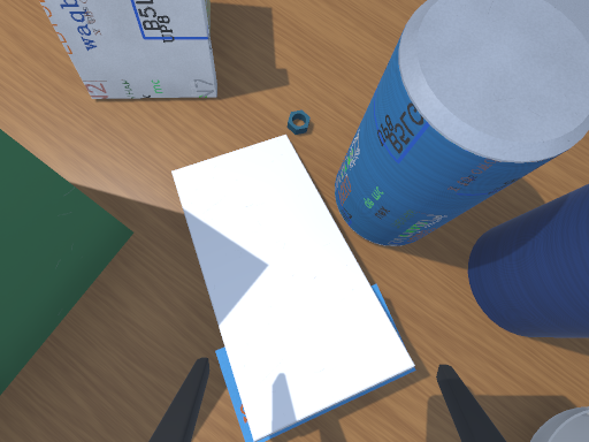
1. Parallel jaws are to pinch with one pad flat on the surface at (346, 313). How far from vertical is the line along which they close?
17°
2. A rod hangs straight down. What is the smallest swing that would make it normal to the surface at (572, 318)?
90°
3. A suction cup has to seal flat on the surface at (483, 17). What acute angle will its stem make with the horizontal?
90°
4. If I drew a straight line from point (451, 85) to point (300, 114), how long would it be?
13.6 cm
